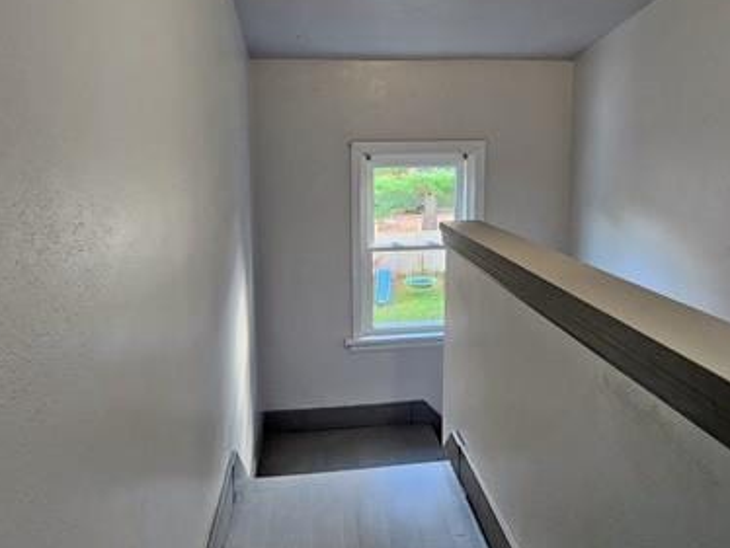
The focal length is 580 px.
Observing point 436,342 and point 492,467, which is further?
point 436,342

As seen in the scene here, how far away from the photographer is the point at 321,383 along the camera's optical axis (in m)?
3.96

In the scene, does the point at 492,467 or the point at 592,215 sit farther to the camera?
the point at 592,215

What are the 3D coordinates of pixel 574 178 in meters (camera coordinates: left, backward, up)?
(-1.39, -3.76, 0.64)

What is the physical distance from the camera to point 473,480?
7.00 ft

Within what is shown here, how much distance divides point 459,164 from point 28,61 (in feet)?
10.8

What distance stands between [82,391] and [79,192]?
28 centimetres

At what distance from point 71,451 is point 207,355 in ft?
3.65

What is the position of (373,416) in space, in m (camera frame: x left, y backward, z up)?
(-0.06, -4.05, -0.96)

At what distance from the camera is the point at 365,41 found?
3.16 m

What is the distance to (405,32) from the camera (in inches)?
119

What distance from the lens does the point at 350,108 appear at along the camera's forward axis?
11.6 feet

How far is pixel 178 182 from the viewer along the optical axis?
4.84ft

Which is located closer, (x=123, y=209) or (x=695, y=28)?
(x=123, y=209)

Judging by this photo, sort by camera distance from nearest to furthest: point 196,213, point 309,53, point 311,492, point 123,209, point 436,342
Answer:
point 123,209
point 196,213
point 311,492
point 309,53
point 436,342

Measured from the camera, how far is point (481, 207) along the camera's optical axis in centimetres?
376

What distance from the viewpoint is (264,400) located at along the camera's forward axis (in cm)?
391

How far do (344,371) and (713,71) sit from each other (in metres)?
2.74

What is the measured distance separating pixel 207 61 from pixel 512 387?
143cm

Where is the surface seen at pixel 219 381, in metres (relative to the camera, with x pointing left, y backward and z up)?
(0.53, -2.15, -0.38)

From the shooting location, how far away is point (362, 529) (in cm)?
214

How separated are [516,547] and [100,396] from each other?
1295 mm

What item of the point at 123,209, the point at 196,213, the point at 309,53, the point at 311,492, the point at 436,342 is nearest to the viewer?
the point at 123,209
